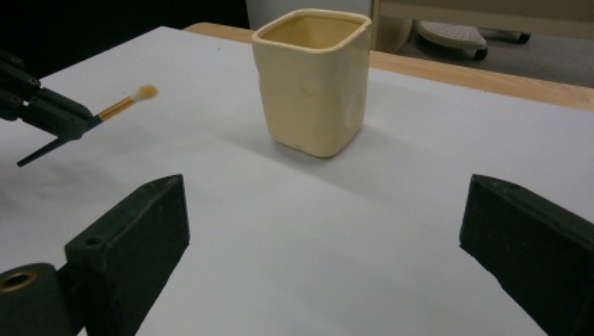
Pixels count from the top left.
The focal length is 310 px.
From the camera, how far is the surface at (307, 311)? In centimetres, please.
19.2 centimetres
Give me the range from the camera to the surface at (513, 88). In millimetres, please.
377 millimetres
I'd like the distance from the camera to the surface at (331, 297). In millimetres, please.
197 millimetres
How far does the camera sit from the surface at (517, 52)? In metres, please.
1.620 metres
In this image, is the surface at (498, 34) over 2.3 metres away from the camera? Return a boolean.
false
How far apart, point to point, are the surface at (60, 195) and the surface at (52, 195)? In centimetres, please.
0.9 centimetres
